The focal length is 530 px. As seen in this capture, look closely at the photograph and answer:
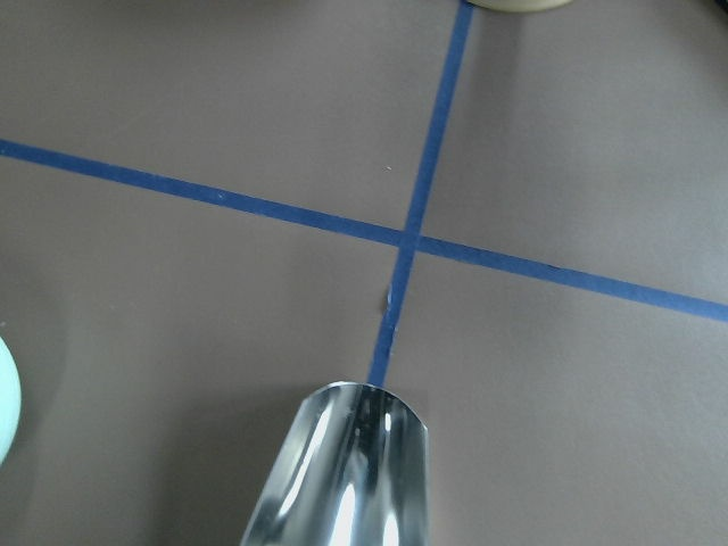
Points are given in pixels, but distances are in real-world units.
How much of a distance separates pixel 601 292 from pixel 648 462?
0.333 ft

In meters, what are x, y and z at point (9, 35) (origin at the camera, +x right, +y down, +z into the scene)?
(-0.226, -0.150, 0.332)

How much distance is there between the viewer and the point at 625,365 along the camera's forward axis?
0.311 meters

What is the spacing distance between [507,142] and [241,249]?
17.6 centimetres

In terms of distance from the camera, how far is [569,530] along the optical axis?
302mm

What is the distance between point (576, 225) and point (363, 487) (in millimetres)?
196

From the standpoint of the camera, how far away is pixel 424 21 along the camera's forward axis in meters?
0.332

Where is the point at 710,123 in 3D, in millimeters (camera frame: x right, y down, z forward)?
(214, -92, 325)

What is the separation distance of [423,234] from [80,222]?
0.685ft

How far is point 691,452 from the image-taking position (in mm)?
306

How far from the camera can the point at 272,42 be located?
1.086 feet

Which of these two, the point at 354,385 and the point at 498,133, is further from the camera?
the point at 498,133

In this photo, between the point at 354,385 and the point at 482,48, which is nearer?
the point at 354,385

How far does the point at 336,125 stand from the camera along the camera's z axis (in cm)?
32.5

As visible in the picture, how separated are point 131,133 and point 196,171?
47mm

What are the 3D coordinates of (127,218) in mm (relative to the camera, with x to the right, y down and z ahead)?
(-144, -32, 320)

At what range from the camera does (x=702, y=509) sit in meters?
0.303

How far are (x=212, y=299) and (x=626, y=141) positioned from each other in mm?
271

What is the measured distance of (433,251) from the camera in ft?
1.042

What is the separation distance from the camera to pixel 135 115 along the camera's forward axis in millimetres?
326
